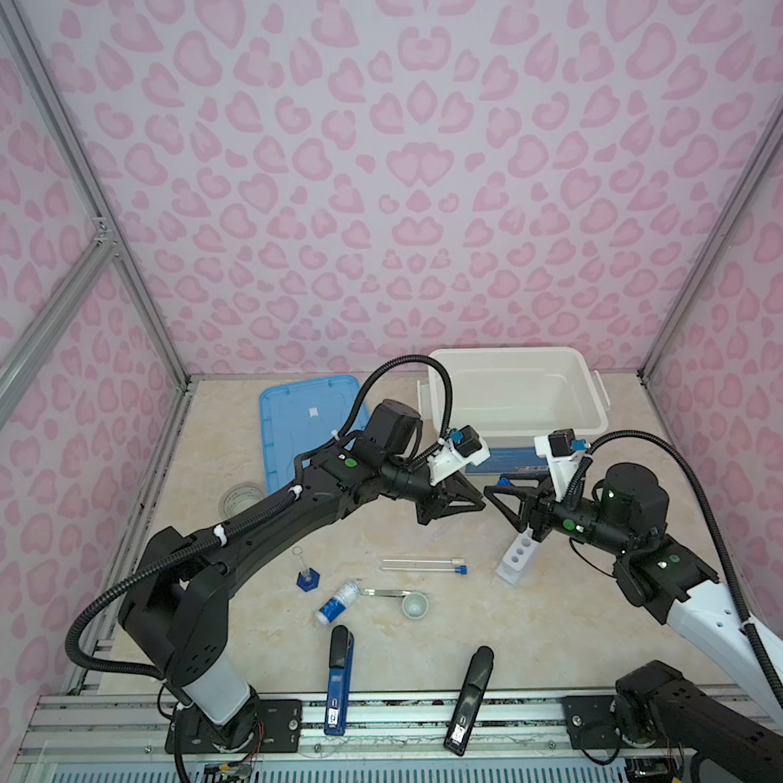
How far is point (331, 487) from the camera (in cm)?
57.2
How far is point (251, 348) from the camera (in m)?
1.204
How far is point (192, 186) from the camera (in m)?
0.907
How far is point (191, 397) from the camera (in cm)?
121.1
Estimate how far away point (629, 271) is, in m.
1.051
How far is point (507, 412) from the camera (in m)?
1.165
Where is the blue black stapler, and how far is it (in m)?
(340, 660), 0.766 m
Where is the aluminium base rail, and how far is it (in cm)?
(513, 728), 75.3 cm
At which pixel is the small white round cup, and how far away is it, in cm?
(415, 605), 85.6 cm
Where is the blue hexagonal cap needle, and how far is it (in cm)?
(307, 579), 89.4 cm
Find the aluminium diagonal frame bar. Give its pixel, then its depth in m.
(101, 253), 0.891 m
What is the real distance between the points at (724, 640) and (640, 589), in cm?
8.7
